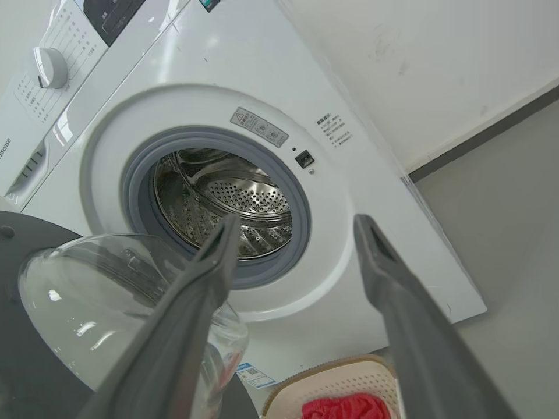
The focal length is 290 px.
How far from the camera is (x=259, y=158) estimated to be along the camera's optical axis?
1.462ft

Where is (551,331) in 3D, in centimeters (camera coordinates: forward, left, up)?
(46.7, -47.5, -21.4)

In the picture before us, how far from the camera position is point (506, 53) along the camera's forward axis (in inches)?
31.02

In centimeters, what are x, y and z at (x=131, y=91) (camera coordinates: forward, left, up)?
(40.6, 20.8, 16.7)

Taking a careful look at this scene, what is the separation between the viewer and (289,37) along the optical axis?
0.34m

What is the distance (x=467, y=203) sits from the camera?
796mm

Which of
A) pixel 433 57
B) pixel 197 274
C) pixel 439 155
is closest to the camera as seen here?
pixel 197 274

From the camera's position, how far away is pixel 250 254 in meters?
0.64

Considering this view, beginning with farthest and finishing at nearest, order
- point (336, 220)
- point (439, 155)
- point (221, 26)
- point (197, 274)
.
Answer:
point (439, 155), point (336, 220), point (221, 26), point (197, 274)

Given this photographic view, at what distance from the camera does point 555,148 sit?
0.72 m

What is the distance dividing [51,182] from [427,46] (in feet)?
3.24

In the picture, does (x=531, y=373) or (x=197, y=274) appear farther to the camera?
(x=531, y=373)

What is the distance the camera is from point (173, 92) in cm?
40.8

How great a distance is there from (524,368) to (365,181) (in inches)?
16.86

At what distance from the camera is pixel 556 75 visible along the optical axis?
79.0 centimetres

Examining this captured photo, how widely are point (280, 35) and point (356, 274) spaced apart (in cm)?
40.1

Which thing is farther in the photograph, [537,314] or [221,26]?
[537,314]

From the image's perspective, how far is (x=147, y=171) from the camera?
1.630 feet

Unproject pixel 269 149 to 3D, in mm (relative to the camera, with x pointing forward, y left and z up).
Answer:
(443, 16, 93)

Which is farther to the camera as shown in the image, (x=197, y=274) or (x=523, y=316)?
(x=523, y=316)

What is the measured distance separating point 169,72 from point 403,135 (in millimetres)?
805

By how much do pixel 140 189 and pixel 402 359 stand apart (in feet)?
1.77

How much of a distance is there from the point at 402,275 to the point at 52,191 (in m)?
0.63
